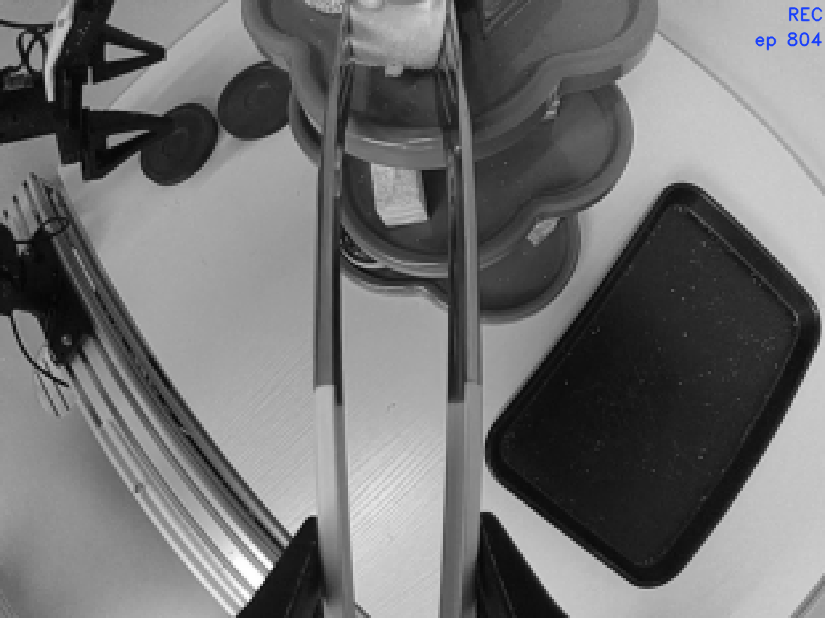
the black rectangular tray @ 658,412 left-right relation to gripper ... right
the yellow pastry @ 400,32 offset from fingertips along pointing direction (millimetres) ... 100
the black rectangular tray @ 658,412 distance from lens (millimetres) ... 359
